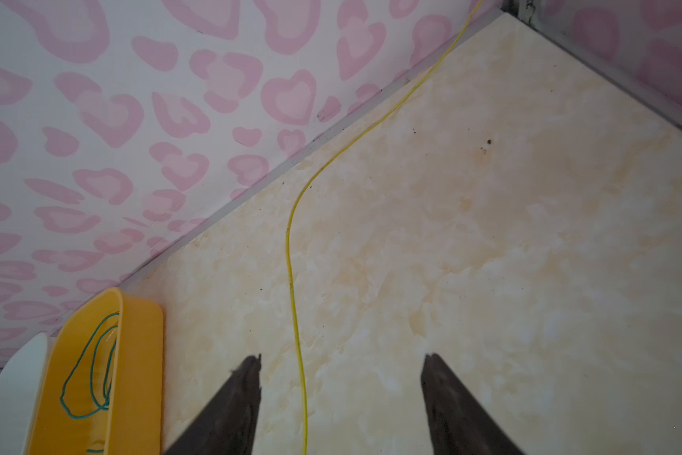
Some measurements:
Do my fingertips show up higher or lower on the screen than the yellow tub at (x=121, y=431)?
higher
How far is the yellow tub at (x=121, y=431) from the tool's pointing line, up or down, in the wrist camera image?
down: 0.225 metres
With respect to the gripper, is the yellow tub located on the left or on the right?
left
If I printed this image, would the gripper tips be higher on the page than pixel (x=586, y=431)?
yes
